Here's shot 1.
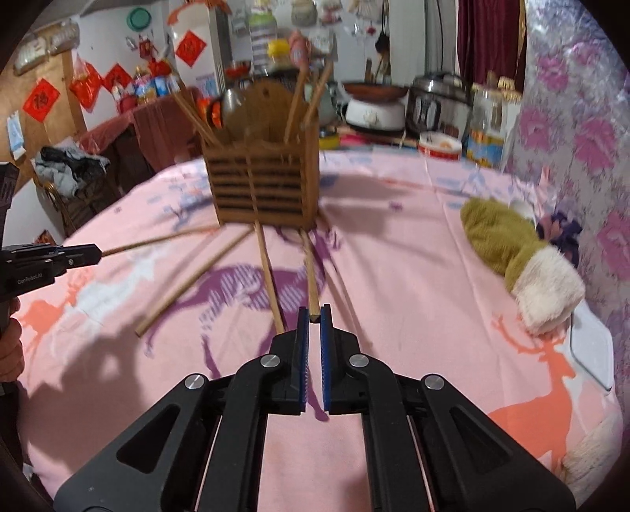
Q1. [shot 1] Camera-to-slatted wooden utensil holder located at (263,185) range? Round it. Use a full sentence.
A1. The camera is separated from the slatted wooden utensil holder located at (263,185) by 29 centimeters.

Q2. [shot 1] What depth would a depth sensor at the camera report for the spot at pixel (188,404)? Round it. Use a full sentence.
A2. The photo places the spot at pixel (188,404) at a depth of 5 centimeters.

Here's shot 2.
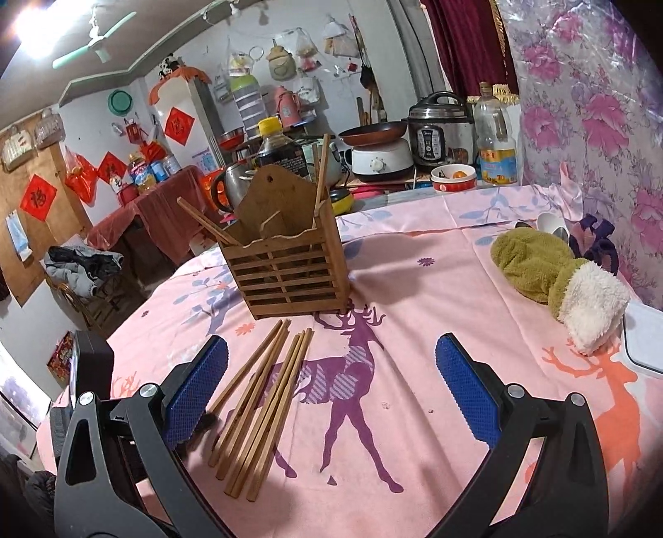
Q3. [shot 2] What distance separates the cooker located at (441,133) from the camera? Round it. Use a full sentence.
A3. The cooker located at (441,133) has a depth from the camera of 69 centimeters.

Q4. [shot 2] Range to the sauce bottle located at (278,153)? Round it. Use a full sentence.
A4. From the look of it, the sauce bottle located at (278,153) is 33 centimeters from the camera.

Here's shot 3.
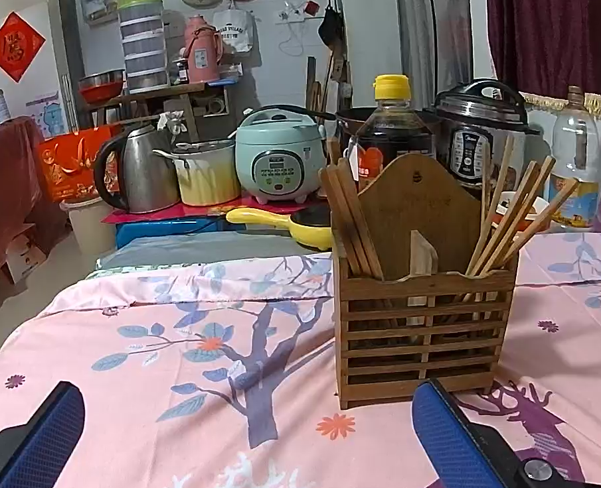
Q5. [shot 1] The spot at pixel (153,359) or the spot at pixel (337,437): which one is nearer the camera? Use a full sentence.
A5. Between the spot at pixel (153,359) and the spot at pixel (337,437), the one that comes first in depth is the spot at pixel (337,437).

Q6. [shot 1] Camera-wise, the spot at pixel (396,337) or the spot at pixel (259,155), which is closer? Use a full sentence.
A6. Between the spot at pixel (259,155) and the spot at pixel (396,337), the nearer to the camera turns out to be the spot at pixel (396,337).

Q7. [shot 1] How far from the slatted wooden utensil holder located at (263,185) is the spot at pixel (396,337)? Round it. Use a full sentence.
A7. As the crow flies, the spot at pixel (396,337) to the slatted wooden utensil holder located at (263,185) is 23 centimeters.

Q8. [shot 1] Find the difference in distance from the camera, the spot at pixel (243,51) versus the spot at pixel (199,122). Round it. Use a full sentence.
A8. Along the optical axis, the spot at pixel (243,51) is offset behind the spot at pixel (199,122) by 154 centimeters.

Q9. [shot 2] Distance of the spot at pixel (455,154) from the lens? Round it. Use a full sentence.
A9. Relative to the camera, the spot at pixel (455,154) sits at a depth of 73 centimeters.

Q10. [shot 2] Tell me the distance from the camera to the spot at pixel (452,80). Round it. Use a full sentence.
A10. Measured from the camera, the spot at pixel (452,80) is 71 centimeters away.

